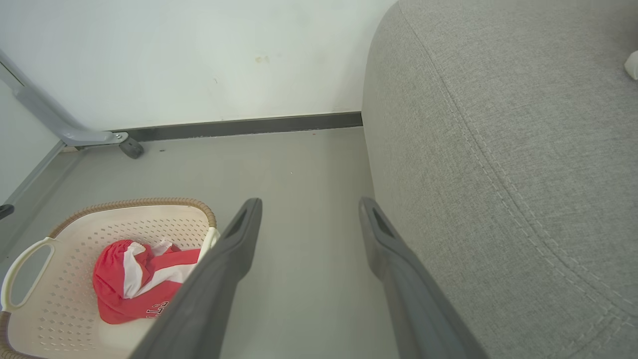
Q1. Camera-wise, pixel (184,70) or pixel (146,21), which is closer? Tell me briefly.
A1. Pixel (146,21), it seems.

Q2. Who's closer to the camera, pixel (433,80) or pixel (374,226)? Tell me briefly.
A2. Closer: pixel (374,226)

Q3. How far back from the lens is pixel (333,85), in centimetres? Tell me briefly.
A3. Roughly 58.3cm from the viewpoint.

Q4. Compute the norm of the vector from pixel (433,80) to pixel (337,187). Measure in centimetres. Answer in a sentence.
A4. I get 35.2cm.

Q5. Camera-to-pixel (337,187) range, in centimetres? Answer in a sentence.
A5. That's 56.7cm.

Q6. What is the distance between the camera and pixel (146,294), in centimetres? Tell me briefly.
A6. About 41.9cm.

